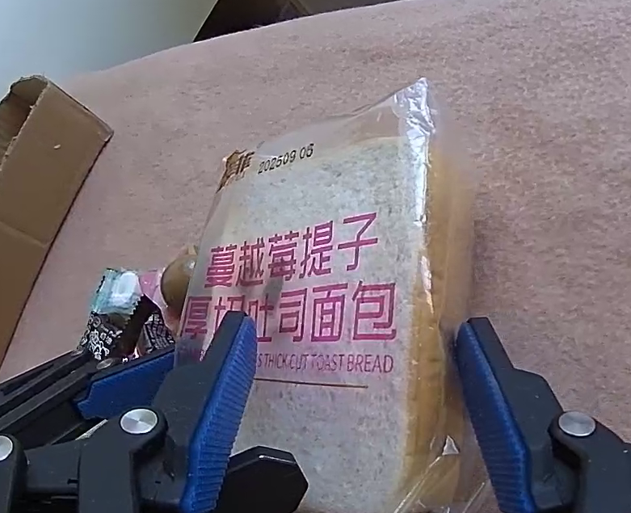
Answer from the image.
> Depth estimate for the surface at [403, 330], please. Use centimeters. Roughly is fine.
10 cm
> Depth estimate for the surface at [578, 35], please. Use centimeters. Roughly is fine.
15 cm
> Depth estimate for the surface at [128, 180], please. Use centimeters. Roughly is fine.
29 cm
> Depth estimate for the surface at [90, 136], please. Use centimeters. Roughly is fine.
33 cm
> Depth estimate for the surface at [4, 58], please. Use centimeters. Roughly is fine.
44 cm
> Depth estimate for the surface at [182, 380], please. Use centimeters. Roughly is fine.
9 cm
